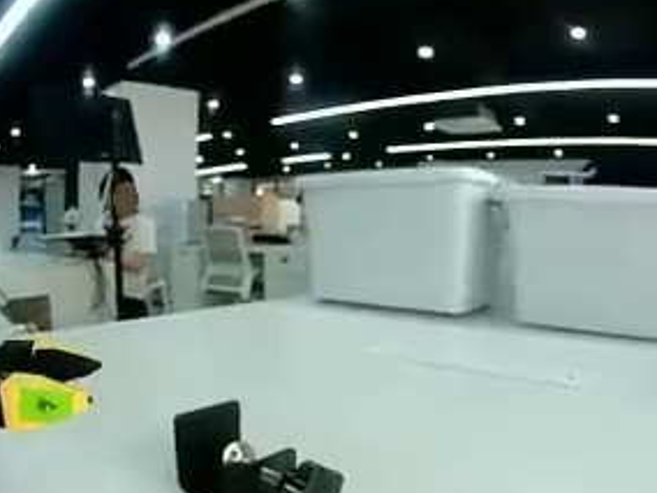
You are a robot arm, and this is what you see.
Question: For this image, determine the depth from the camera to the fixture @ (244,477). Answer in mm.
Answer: About 241 mm.

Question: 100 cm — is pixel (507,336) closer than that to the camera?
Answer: Yes.

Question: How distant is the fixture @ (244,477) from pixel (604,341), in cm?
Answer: ~68.1 cm

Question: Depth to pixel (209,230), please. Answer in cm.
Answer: Somewhere near 349.0 cm.

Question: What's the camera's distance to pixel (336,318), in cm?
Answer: That's 90.2 cm.

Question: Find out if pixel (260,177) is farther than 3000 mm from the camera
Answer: Yes.

